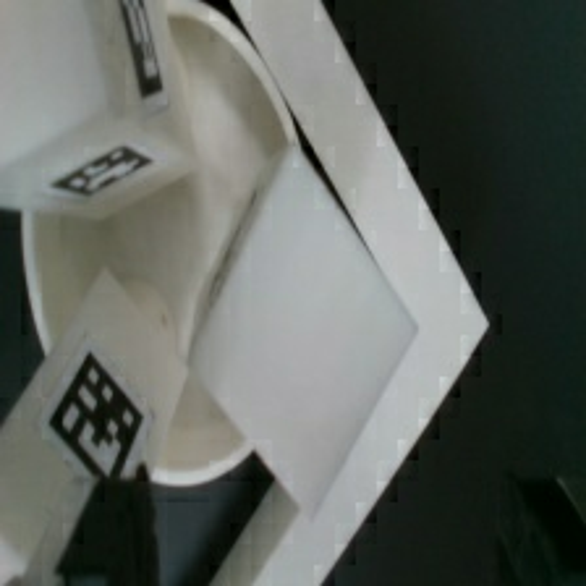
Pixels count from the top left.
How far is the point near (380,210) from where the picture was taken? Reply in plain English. The z-distance from the camera to the point near (380,210) is 14.6 cm.
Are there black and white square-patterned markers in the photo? Yes, there are.
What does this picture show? It shows a round, pale container with white boxy pieces in and around it, some carrying black and white markers, against a dark background.
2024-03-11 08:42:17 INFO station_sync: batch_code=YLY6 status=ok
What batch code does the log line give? YLY6
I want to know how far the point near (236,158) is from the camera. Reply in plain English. The point near (236,158) appears at a camera distance of 16.1 cm.
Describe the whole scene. A pale, rounded container sits on the left side of the view, with white flat-sided objects overlapping it, several bearing black and white printed markers. A white angular surface comes to a point toward the right. The background is very dark, and dark shapes show at the bottom edge.
